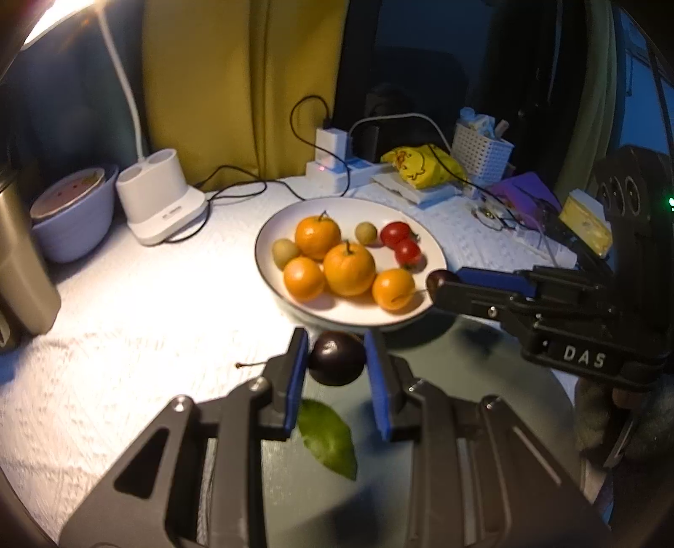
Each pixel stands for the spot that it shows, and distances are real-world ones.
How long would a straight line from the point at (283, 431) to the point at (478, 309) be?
About 11.4 cm
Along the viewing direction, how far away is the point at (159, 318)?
About 18.0 cm
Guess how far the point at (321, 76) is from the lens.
About 27.6 cm
